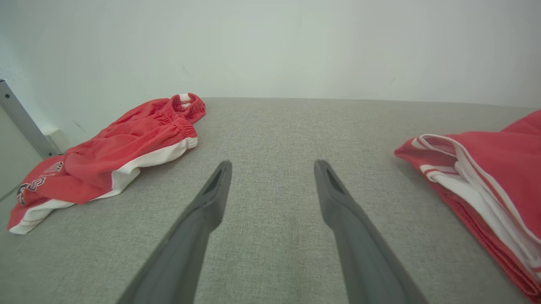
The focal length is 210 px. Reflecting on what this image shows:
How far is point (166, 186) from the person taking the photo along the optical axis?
0.759ft

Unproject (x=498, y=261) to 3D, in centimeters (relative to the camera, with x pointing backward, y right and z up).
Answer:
(-15.5, 18.5, -8.1)

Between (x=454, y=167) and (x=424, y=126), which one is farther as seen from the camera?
(x=424, y=126)

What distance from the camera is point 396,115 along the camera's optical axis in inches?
13.64

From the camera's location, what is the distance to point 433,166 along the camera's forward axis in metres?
0.20

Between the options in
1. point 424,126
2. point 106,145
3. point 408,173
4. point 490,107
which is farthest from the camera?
point 490,107

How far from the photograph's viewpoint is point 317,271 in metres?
0.16

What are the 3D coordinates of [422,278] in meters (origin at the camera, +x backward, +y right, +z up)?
(-0.153, 0.117, -0.090)

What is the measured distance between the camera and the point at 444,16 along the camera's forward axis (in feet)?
1.53

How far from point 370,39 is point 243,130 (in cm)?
43.8

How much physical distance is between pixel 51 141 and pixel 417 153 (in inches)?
41.67

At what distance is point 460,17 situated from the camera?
46.3 cm

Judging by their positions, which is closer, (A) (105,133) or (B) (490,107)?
(A) (105,133)

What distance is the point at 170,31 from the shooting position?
1.740 feet

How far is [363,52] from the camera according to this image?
1.727 feet

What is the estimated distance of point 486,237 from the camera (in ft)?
0.54

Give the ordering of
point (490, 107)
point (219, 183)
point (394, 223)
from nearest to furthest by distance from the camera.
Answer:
point (219, 183) → point (394, 223) → point (490, 107)

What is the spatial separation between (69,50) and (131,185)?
0.65m

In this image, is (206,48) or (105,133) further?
(206,48)

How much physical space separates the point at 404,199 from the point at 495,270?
85 mm

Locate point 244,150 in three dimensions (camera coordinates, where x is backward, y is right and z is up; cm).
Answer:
(-27.2, -3.5, 1.4)

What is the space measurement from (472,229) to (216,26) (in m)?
0.62

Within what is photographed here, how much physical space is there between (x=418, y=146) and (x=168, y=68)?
63.7cm
